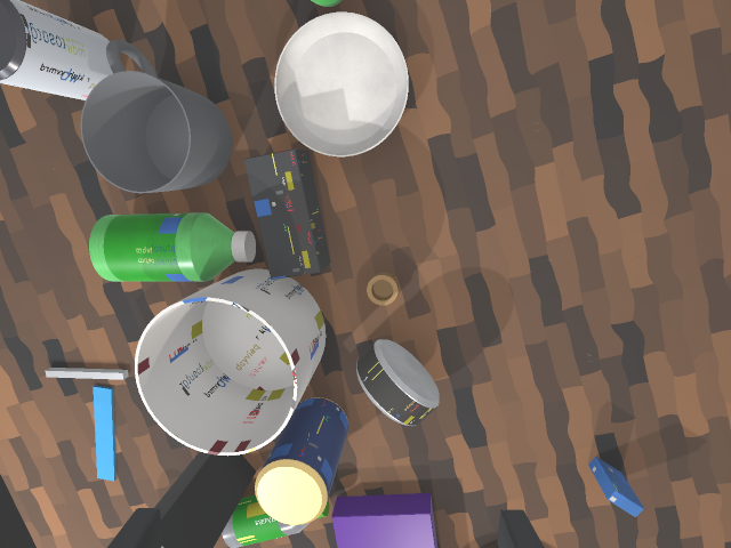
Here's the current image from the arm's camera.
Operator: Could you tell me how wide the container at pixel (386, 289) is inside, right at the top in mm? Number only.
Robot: 22
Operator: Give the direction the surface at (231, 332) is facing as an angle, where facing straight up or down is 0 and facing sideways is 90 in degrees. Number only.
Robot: 0
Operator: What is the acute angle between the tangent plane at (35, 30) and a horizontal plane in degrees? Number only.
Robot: 90
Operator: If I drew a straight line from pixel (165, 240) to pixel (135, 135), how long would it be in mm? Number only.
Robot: 118
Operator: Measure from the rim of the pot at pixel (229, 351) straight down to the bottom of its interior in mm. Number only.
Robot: 115
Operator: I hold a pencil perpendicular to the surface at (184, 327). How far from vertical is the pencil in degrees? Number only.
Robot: 89
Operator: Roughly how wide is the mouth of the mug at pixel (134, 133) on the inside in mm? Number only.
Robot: 95
